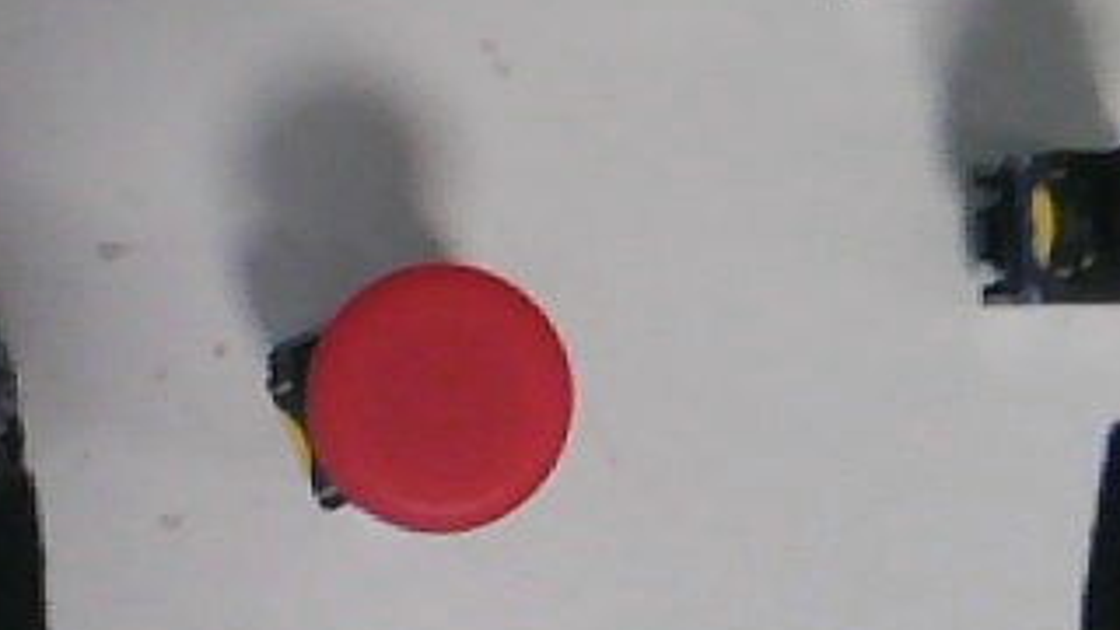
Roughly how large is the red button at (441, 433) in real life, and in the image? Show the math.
Actual size ≈ 3.7 cm
Edges: (441, 264), (441, 530)
Apparent size = 530 − 264 = 266 px
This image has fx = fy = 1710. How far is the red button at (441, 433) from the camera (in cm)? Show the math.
Depth = focal length × actual size / apparent size = 1710 × 3.7 / 266 = 23.8 cm
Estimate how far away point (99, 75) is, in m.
0.315
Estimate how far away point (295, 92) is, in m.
0.322
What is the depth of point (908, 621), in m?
0.335
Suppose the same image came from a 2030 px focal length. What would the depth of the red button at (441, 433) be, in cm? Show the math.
Depth = focal length × actual size / apparent size = 2030 × 3.7 / 266 = 28.2 cm
